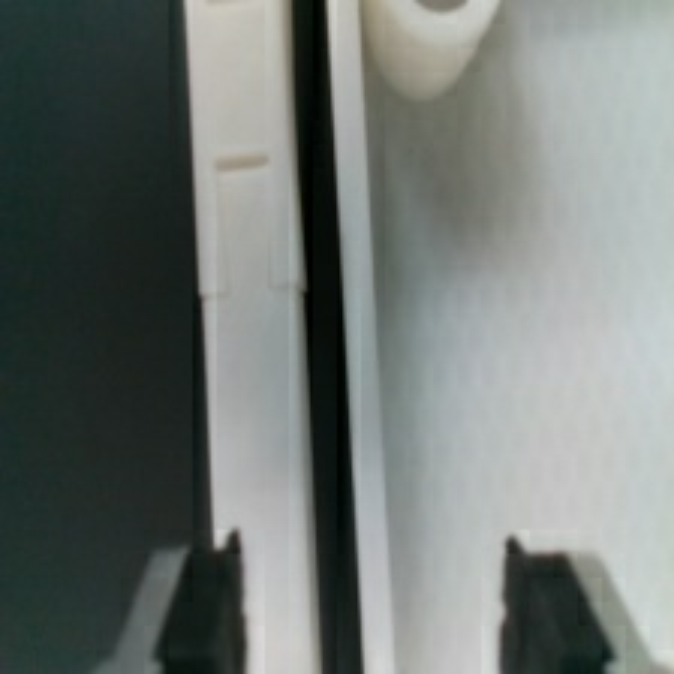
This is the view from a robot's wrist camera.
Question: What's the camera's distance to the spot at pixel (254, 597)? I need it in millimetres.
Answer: 104 millimetres.

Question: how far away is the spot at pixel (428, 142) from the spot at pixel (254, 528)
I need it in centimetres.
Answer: 7.2 centimetres.

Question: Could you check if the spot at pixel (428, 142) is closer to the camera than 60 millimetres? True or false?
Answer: False.

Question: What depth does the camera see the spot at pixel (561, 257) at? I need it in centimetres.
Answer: 13.0 centimetres.

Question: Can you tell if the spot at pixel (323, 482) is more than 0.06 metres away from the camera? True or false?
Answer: True.

